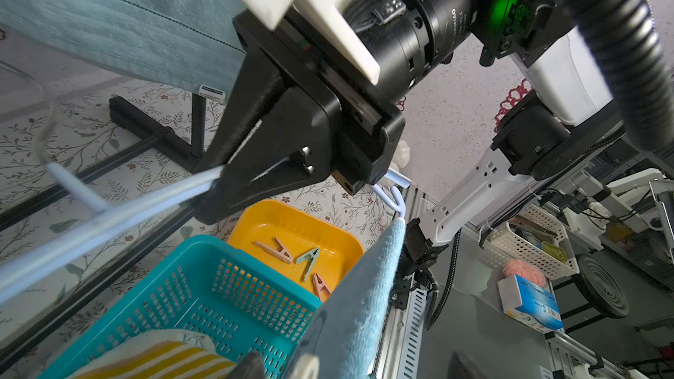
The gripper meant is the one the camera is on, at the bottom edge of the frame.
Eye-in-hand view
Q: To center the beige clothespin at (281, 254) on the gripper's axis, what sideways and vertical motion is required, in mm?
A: It's 149 mm left and 208 mm down.
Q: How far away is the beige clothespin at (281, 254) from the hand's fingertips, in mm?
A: The beige clothespin at (281, 254) is 442 mm away.
